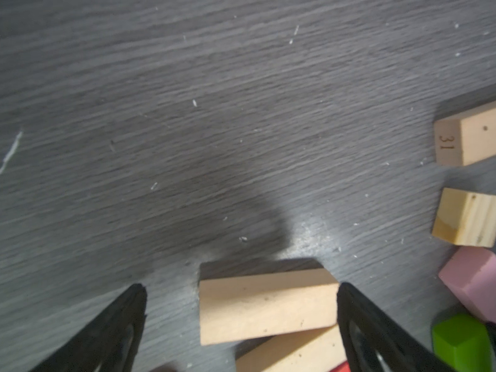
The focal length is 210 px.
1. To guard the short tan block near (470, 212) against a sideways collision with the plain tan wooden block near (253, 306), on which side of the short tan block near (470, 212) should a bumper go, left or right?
Left.
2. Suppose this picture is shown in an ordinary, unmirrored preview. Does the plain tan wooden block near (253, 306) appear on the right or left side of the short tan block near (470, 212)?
Left.
